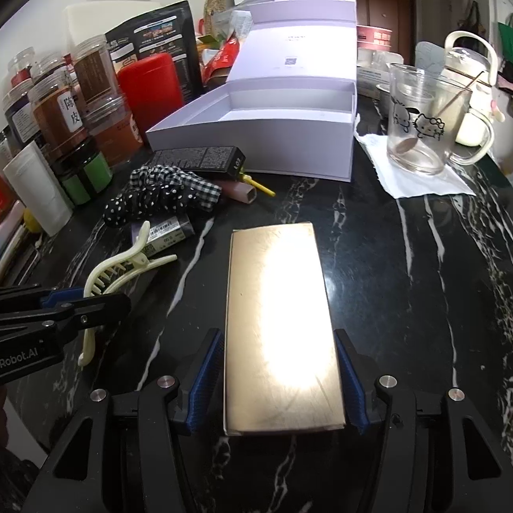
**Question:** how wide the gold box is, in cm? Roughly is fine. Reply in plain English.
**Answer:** It's about 4 cm across.

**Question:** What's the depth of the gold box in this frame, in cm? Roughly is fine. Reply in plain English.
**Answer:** I'd say 10 cm.

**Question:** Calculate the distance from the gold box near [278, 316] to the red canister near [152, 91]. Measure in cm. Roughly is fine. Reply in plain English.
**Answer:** Roughly 39 cm in a straight line.

